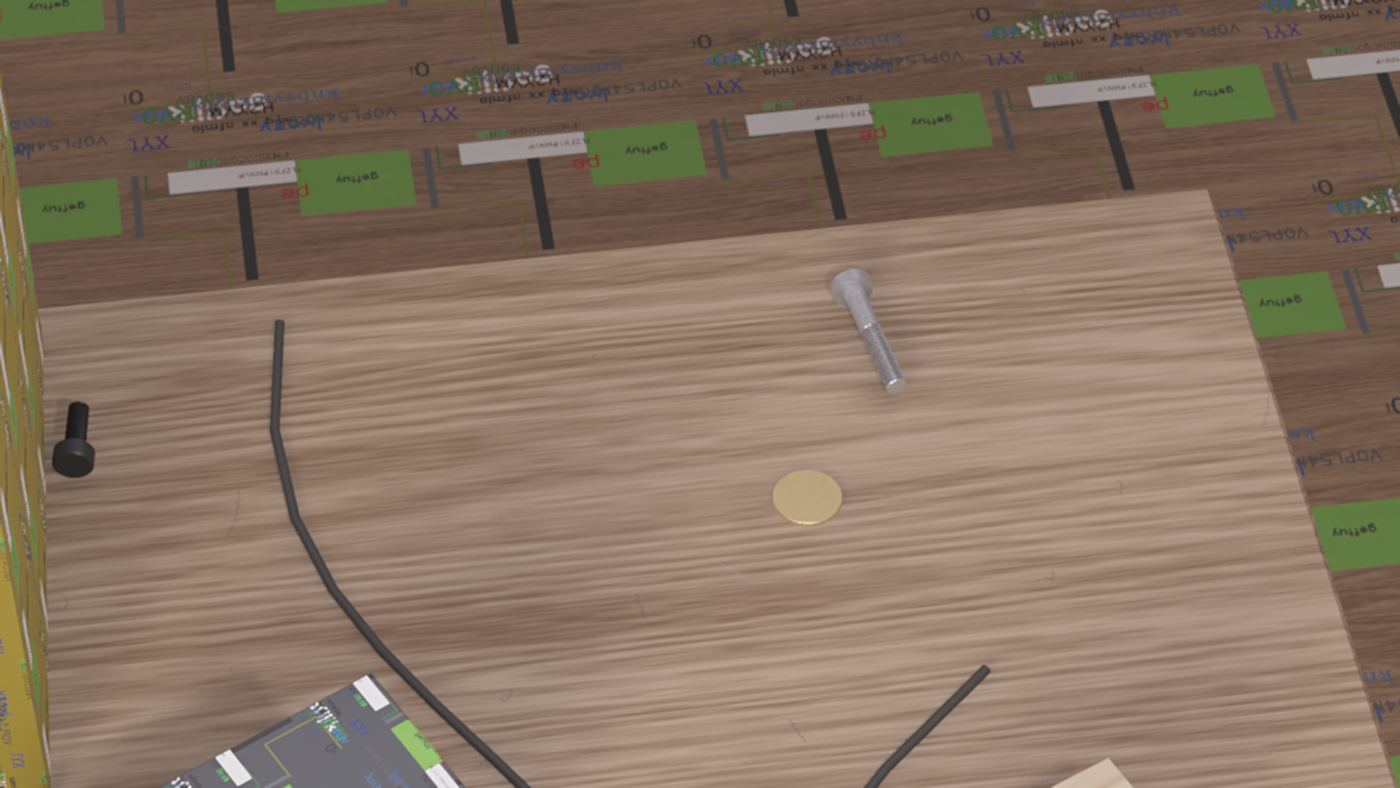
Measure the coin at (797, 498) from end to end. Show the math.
Actual span ≈ 2.5 cm
Opposite edges: (772, 498), (841, 498)
Span in the image = 841 − 772 = 69 px
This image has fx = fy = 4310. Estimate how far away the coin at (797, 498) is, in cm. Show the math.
Distance from the camera = focal length × actual span ÷ span in the image = 4310 × 2.5 ÷ 69 = 156.2 cm
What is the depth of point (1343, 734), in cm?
148.1
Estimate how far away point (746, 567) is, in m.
1.527
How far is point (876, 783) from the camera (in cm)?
146.1
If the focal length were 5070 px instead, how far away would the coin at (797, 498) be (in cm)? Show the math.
Distance from the camera = focal length × actual span ÷ span in the image = 5070 × 2.5 ÷ 69 = 183.7 cm
